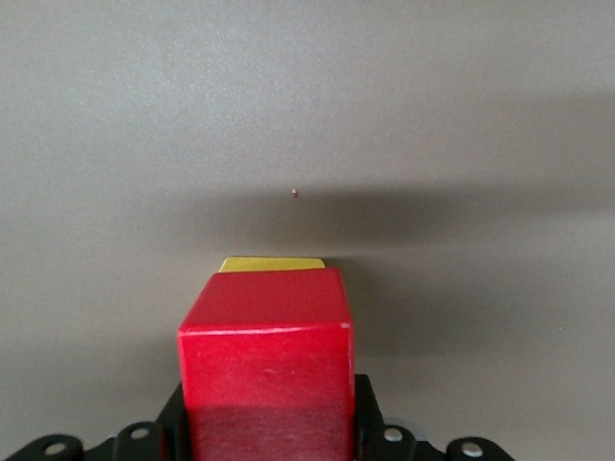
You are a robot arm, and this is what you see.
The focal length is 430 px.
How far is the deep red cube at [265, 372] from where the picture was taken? Around 11.9 cm.
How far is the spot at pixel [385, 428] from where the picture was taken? Around 11.6 cm.
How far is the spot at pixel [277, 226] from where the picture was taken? Around 21.1 cm.
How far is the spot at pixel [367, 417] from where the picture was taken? Around 12.6 cm.
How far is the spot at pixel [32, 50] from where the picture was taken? Around 18.9 cm.
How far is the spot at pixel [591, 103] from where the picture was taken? Around 20.5 cm.
